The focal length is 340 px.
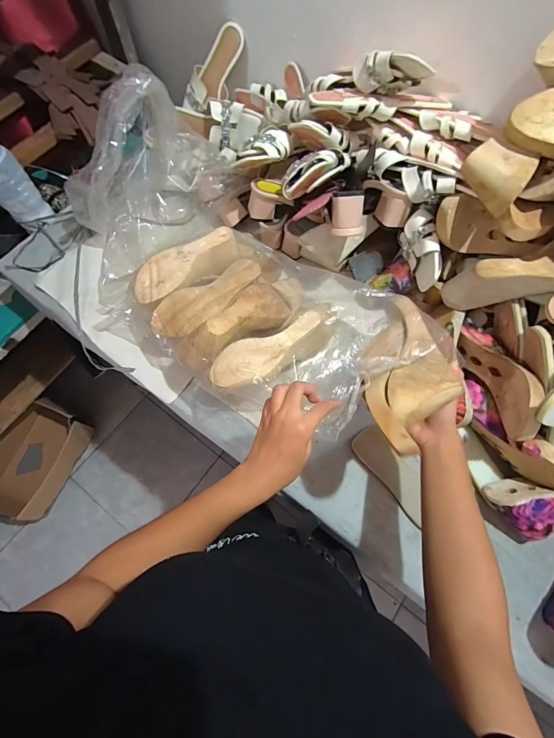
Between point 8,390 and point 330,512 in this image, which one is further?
point 8,390

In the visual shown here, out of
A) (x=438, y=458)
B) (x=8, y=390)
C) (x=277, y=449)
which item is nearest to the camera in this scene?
(x=277, y=449)

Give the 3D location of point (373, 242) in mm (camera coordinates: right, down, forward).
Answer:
(193, -254, 676)

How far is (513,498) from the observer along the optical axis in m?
0.503

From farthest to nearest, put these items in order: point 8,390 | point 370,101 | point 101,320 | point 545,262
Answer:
point 8,390, point 101,320, point 370,101, point 545,262

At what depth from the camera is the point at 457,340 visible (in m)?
0.583

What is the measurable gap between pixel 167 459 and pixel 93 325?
35.66 inches

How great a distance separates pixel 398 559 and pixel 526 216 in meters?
0.537

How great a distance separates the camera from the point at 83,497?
1259 millimetres

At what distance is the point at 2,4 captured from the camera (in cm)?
78.0

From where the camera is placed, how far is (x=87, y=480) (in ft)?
4.197

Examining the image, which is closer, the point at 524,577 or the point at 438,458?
the point at 438,458

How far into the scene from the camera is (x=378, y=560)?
522 mm

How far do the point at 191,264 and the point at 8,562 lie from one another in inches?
53.00

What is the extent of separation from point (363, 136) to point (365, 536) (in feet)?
2.462

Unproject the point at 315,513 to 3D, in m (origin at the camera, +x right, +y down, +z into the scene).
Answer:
(0.063, 0.238, 0.555)

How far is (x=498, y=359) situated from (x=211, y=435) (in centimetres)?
49.4

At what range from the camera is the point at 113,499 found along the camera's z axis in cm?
129.7

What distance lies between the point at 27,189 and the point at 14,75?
348 millimetres

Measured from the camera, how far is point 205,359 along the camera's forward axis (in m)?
0.514

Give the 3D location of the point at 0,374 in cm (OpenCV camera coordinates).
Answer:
(-95.4, 2.0, 116.5)

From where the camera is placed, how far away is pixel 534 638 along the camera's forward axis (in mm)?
493

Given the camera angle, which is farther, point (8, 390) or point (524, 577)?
point (8, 390)
